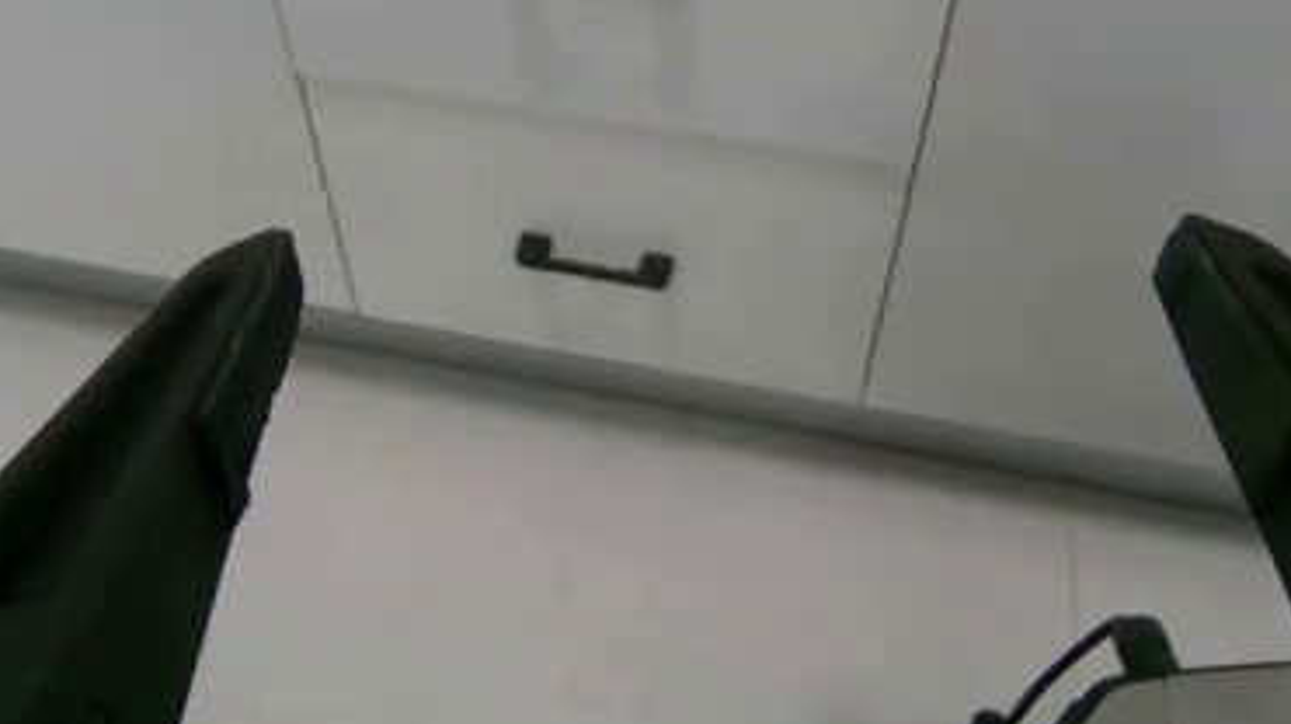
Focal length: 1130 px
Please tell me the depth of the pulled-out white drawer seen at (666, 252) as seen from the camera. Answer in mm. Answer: 703
